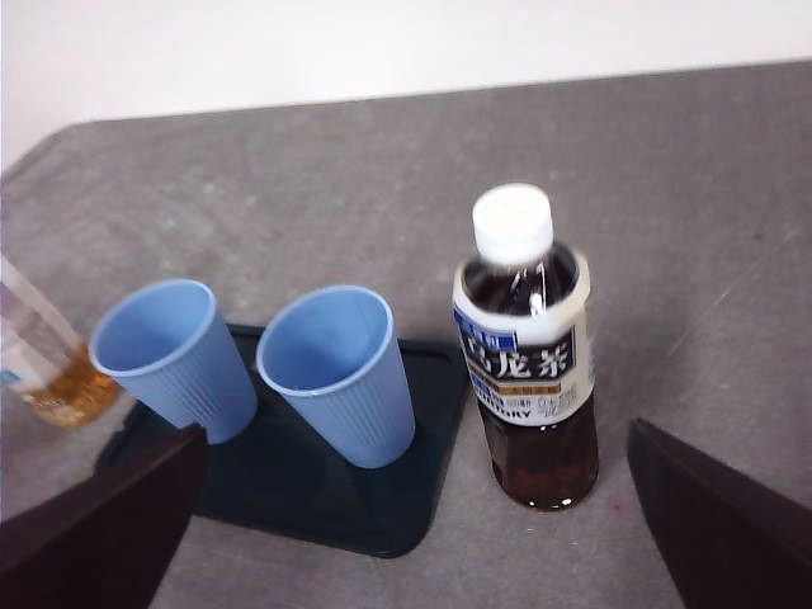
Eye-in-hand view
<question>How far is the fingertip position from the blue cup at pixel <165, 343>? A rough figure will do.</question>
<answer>35 centimeters, roughly.</answer>
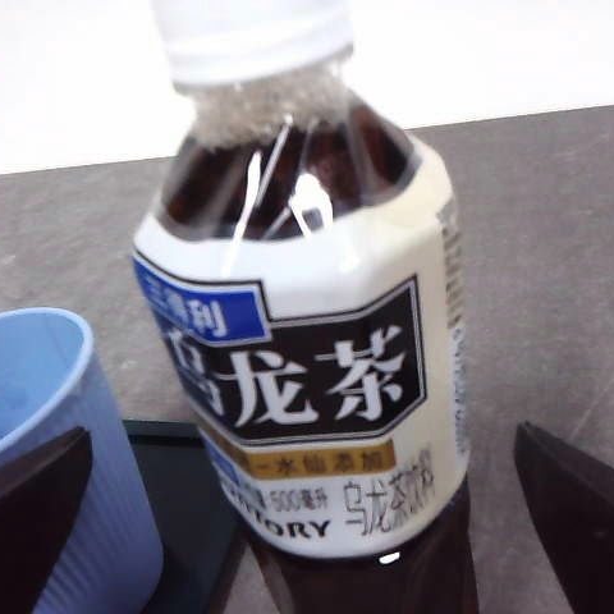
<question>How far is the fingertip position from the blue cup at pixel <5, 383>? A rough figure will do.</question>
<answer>15 centimeters, roughly.</answer>
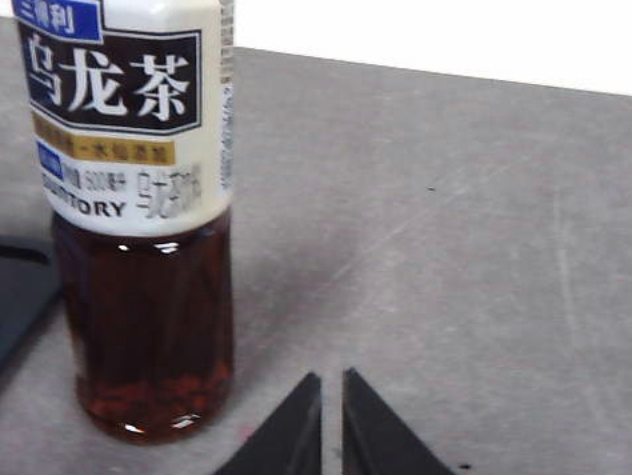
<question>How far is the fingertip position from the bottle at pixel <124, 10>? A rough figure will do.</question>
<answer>11 centimeters, roughly.</answer>
